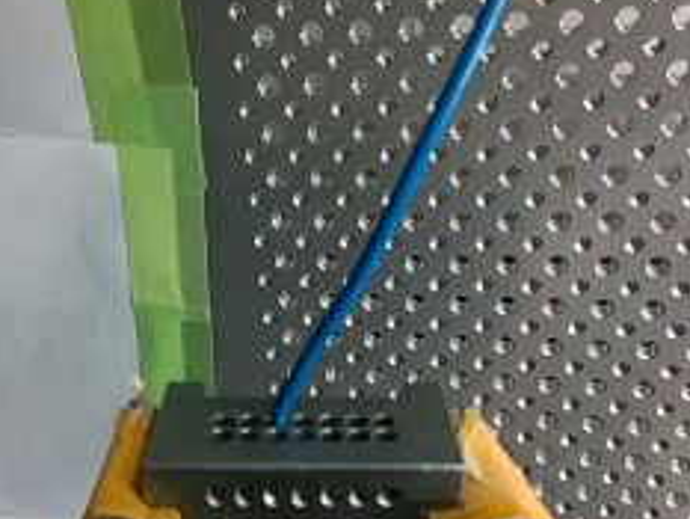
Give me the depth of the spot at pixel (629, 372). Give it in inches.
16.0 inches.
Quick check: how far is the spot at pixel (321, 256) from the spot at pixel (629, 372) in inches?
Best guess: 5.8 inches.
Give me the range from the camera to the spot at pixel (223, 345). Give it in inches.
17.2 inches from the camera.
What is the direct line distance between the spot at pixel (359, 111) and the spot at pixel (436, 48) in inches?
Roughly 1.6 inches in a straight line.
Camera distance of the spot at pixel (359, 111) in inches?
About 14.8 inches from the camera.
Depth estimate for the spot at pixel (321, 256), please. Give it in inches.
That's 16.0 inches.
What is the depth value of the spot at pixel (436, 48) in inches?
It's about 14.2 inches away.
